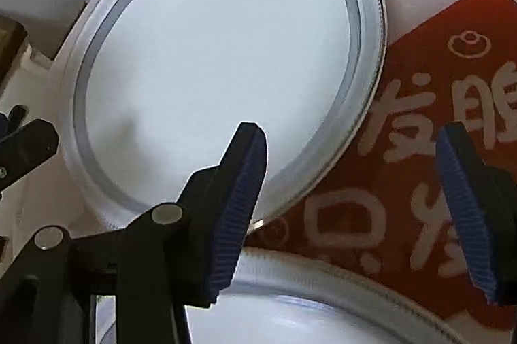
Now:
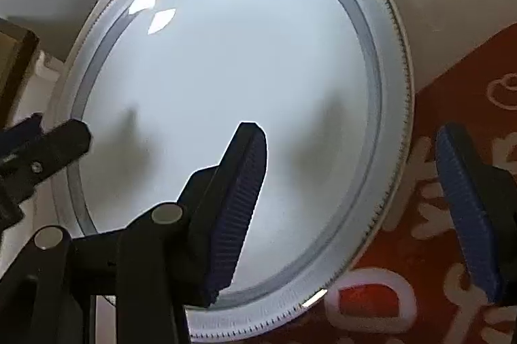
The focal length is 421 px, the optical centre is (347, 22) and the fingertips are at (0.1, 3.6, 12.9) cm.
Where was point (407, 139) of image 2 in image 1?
[377, 79]
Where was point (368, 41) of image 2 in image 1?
[353, 4]
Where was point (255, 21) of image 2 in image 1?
out of view
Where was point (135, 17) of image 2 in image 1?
out of view
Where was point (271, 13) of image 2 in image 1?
out of view
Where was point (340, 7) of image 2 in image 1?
out of view
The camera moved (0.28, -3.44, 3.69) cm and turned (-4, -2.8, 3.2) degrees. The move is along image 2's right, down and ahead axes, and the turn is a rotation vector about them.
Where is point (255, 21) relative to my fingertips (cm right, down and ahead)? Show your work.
Same point in image 1: out of view, so can't triangulate
Depth ≈ 20.4 cm
Right of the camera = (x - centre x) × depth / focal length = (255 - 347) × 20.4 / 421 = -4.5 cm
Down from the camera = (y - centre y) × depth / focal length = (21 - 22) × 20.4 / 421 = 0.0 cm
From the fingertips = (right, down, depth) - fingertips = (-4.5, 0.0, 20.4) - (0.1, 3.6, 12.9) = (-4.6, -3.6, 7.5) cm
Would the fingertips close on that exact spot? no
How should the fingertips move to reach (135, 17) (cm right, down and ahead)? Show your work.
Same point in image 1: out of view, so can't triangulate
Depth ≈ 21.4 cm
Right of the camera ≈ -11.9 cm
Down from the camera ≈ -0.3 cm
From the fingertips = (right, down, depth) - fingertips = (-11.9, -0.3, 21.4) - (0.1, 3.6, 12.9) = (-12.0, -3.9, 8.5) cm
Would the fingertips close on that exact spot? no
